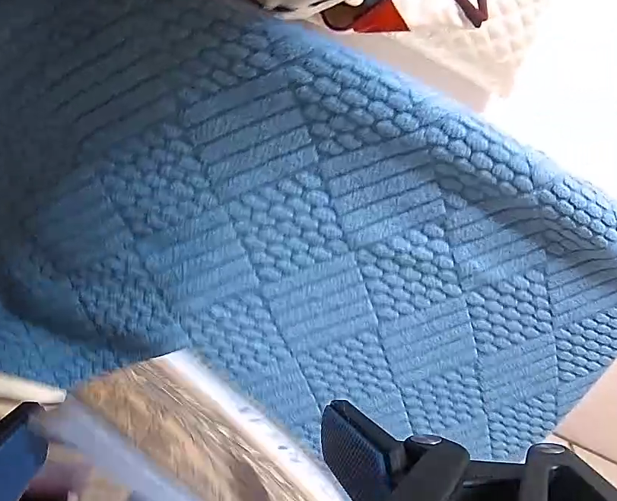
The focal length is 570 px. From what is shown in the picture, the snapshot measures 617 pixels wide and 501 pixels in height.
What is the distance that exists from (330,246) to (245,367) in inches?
4.11

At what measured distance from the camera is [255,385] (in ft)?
1.279

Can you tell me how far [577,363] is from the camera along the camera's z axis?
1.358 ft

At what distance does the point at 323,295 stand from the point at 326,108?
0.404 ft

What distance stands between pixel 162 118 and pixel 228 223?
76 millimetres

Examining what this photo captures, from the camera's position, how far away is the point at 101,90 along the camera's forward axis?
0.964ft

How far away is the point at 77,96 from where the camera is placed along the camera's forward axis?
11.59 inches

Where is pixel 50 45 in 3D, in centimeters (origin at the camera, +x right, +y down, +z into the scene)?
(-13.6, -11.5, 27.4)

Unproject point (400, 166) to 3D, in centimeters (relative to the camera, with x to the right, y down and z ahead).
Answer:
(5.5, -4.9, 32.9)

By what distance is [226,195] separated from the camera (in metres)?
0.335

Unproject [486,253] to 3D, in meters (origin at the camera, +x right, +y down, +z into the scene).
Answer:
(0.119, 0.001, 0.366)

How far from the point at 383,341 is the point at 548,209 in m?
0.143

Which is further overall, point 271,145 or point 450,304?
point 450,304

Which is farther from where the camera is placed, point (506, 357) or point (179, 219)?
point (506, 357)

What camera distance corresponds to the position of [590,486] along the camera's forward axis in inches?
3.23

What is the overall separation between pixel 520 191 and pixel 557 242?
5.1cm

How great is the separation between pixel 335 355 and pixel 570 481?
1.001 ft

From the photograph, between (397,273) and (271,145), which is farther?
(397,273)

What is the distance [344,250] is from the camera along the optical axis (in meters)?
0.358

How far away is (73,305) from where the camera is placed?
1.236ft

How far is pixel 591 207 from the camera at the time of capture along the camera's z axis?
0.341 metres
